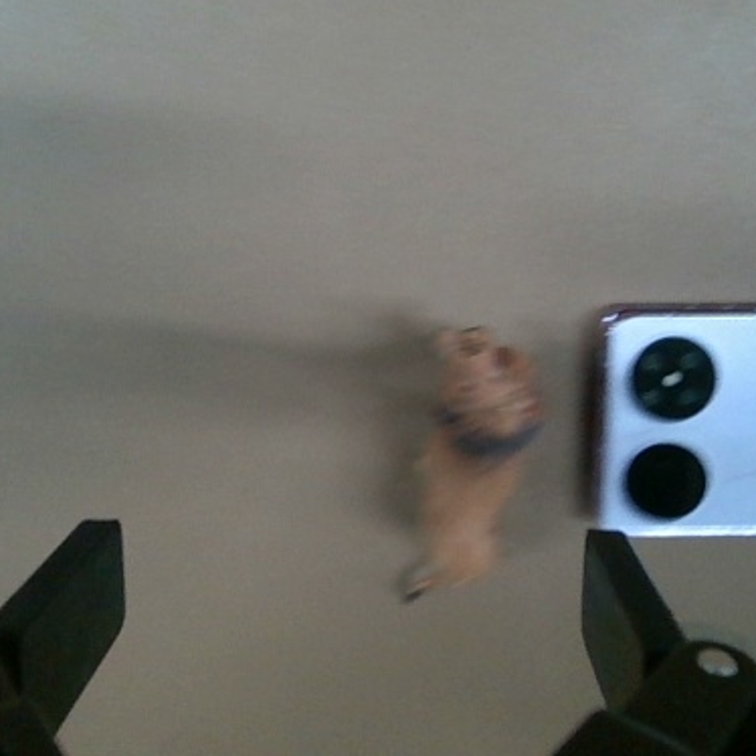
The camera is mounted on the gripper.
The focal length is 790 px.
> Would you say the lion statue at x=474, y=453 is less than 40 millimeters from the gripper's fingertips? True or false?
False.
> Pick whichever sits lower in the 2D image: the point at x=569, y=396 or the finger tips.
The finger tips.
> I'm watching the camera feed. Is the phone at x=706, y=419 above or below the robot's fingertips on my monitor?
Above.
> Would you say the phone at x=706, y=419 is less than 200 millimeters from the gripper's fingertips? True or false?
True.
